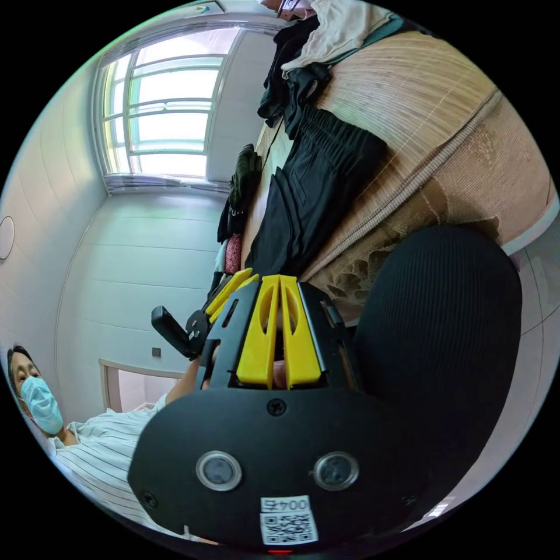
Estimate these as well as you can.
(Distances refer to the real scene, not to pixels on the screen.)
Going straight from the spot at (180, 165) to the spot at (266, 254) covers 252 cm.
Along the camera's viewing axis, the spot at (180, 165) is 172 cm out.
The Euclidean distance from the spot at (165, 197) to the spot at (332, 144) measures 270 cm.
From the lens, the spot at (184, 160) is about 164 cm away.
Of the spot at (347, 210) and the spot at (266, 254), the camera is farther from the spot at (266, 254).
